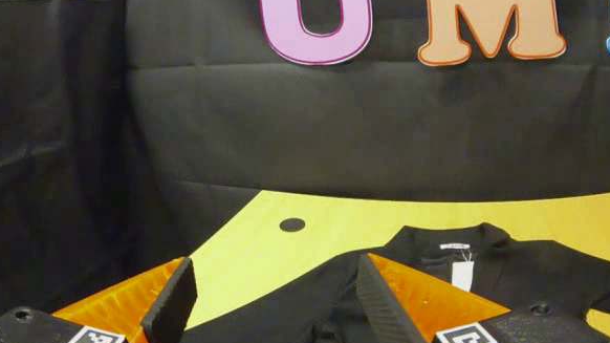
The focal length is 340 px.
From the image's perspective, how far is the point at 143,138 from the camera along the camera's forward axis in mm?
881

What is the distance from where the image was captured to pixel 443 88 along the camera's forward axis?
62.2 centimetres

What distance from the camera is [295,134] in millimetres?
758

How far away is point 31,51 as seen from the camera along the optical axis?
0.493m

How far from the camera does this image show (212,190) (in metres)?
0.885

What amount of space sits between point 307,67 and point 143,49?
0.483 m

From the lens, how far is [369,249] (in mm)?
532

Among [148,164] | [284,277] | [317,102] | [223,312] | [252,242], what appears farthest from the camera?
[148,164]

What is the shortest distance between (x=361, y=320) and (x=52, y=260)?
653 mm

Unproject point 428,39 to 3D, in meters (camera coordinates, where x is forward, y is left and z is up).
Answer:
(0.588, -0.257, 0.289)

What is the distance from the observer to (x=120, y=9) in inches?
29.06

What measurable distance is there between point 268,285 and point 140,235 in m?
0.599

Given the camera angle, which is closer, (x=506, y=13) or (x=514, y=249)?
(x=514, y=249)

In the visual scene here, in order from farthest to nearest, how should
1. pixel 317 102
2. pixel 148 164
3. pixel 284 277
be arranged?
pixel 148 164, pixel 317 102, pixel 284 277

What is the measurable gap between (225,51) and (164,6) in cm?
25.4

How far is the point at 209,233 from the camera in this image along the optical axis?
0.951 metres

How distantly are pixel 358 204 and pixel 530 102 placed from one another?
1.461 feet

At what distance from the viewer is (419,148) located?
0.688 meters

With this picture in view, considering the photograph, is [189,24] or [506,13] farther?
[189,24]

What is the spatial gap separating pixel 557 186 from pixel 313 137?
61.5 cm

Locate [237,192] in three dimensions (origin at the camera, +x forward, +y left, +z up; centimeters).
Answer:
(86.5, 17.6, -6.7)

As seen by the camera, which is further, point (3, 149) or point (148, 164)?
point (148, 164)

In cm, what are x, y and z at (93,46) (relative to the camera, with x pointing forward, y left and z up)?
(67.3, 54.9, 34.0)
